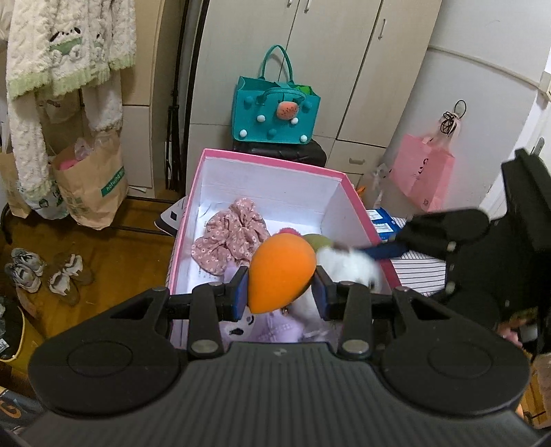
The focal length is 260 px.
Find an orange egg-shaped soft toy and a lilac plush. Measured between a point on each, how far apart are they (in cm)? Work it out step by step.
Orange egg-shaped soft toy: at (281, 272), depth ≈ 13.2 cm
Lilac plush: at (272, 328), depth ≈ 21.1 cm
Offset in the image plane ≈ 7.2 cm
Depth offset = 21.1 - 13.2 = 7.9 cm
Straight-line distance = sqrt(offset in the image plane^2 + depth offset^2) = sqrt(7.2^2 + 7.9^2) = 10.7 cm
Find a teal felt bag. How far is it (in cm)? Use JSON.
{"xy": [276, 113], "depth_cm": 82.0}
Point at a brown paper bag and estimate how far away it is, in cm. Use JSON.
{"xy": [91, 186], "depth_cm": 74.8}
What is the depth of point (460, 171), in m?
0.83
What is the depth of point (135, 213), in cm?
116.3
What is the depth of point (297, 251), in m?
0.14
